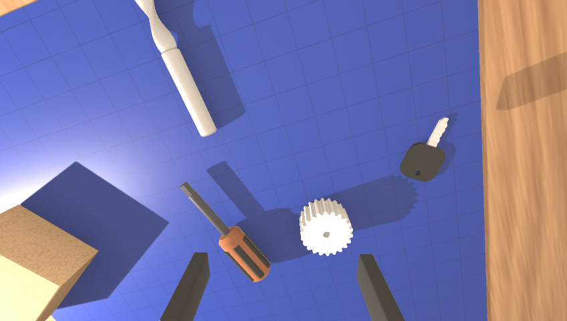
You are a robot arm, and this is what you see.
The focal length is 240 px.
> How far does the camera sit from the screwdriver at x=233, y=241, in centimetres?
~18.5 cm
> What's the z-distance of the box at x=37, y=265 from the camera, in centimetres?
~17.9 cm
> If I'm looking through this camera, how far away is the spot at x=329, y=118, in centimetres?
~17.0 cm
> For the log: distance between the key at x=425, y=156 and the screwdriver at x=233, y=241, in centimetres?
~15.8 cm
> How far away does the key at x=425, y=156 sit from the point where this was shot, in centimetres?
~17.5 cm
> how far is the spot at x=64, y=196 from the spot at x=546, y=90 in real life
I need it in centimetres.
~36.9 cm
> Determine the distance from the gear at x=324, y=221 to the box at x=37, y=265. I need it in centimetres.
~21.8 cm
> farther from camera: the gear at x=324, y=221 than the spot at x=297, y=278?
No
